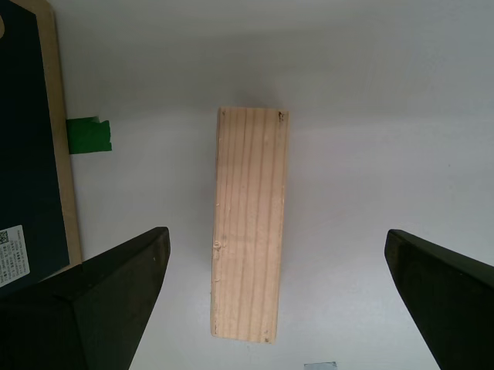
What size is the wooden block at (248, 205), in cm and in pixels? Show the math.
Physical size ≈ 12.2 cm
Opposite edges: (240, 339), (254, 108)
Size in pixels = sqrt((254 - 240)^2 + (339 - 108)^2) = 231 px
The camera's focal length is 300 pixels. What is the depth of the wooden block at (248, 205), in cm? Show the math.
Distance from the camera = focal length * physical size / size in pixels = 300 * 12.2 / 231 = 15.8 cm
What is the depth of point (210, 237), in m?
0.221
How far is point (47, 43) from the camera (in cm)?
20.3
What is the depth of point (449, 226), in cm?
20.1
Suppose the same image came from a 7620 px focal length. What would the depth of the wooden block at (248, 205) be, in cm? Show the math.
Distance from the camera = focal length * physical size / size in pixels = 7620 * 12.2 / 231 = 402.4 cm
